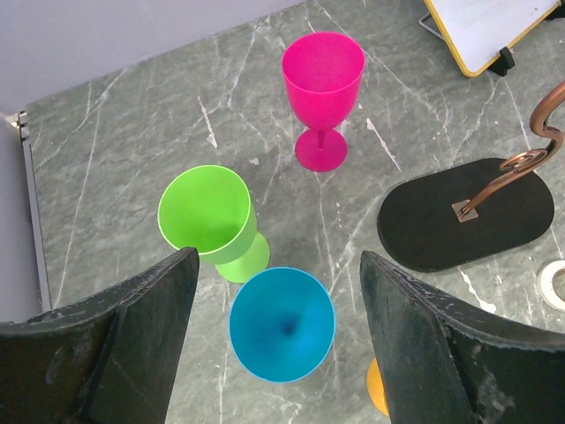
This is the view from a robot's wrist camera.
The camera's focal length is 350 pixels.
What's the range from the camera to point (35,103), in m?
I'd say 0.580 metres.
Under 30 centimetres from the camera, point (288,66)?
no
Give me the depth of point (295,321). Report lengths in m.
Around 0.365 metres.
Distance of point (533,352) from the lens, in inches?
Depth: 1.8 inches.
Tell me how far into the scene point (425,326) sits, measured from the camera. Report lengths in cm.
8.2 centimetres.
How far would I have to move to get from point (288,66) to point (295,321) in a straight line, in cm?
26.9 centimetres
